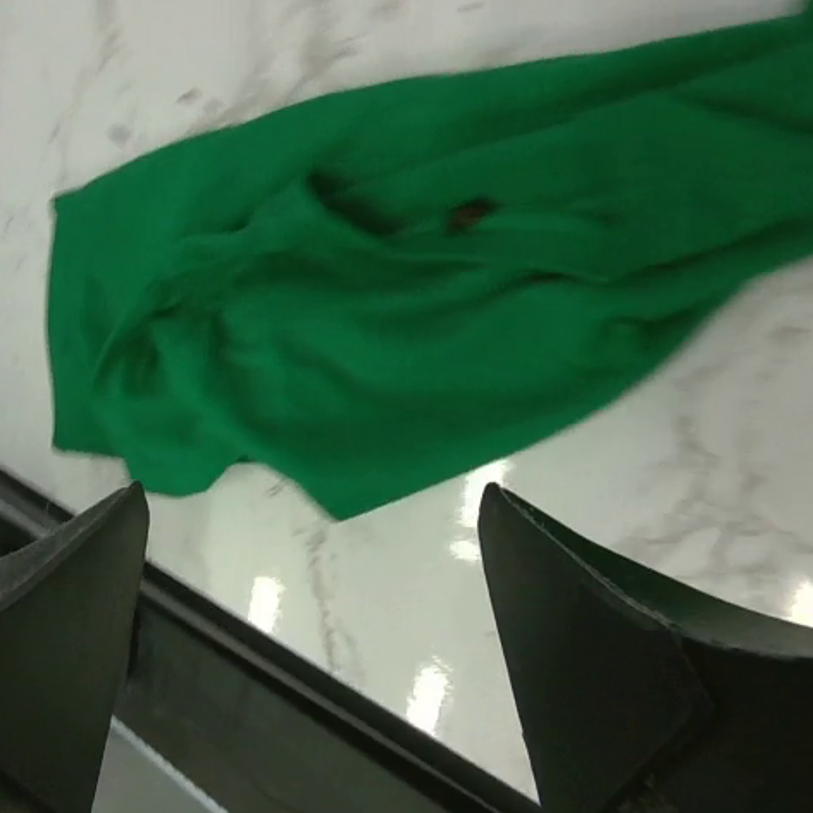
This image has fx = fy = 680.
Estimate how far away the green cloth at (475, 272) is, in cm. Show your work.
Actual size ≈ 17.0 cm
Edges: (436, 77), (511, 452)
Apparent size = √((511 − 436)² + (452 − 77)²) = 382 px
Depth = focal length × actual size / apparent size = 680 × 17.0 / 382 = 30.3 cm
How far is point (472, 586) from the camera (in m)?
0.337
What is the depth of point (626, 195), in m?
0.248
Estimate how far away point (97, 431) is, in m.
0.486
